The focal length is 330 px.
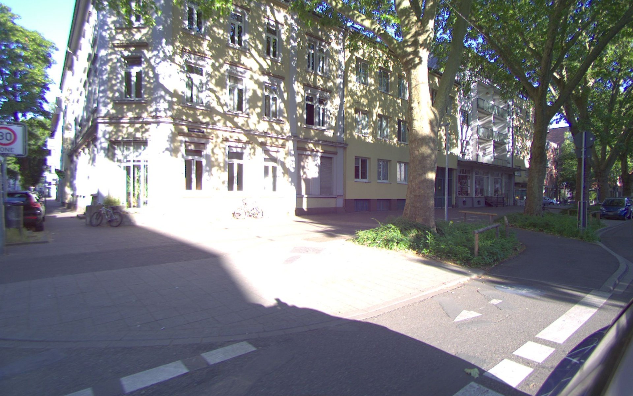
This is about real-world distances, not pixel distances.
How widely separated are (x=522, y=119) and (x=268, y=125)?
4227cm

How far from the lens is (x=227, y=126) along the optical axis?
1728 centimetres

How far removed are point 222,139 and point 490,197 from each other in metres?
32.6

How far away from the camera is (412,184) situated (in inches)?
416

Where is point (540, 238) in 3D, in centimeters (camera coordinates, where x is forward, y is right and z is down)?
(1087, 758, 142)

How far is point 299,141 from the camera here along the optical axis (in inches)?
810

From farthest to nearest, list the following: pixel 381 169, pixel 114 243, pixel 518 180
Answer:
1. pixel 518 180
2. pixel 381 169
3. pixel 114 243

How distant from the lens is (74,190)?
2594 centimetres

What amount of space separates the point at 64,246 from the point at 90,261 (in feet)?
8.41

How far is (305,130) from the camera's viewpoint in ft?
68.4

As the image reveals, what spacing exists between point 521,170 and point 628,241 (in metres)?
40.3

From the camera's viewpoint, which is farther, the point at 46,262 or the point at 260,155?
the point at 260,155

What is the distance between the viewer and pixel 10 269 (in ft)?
20.8

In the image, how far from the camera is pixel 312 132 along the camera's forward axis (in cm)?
2127

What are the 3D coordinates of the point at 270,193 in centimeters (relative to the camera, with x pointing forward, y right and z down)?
(1938, -250, -6)

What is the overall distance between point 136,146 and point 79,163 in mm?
11273

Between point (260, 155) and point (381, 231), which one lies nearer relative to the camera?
point (381, 231)

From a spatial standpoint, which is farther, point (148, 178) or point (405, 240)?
point (148, 178)

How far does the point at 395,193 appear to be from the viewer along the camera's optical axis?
26.7 m

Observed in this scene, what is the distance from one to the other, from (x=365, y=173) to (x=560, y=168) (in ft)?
259

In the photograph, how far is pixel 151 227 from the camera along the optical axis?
13242mm

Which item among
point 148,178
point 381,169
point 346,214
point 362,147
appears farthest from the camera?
point 381,169

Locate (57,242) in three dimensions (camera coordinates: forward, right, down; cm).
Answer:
(956, -745, 136)
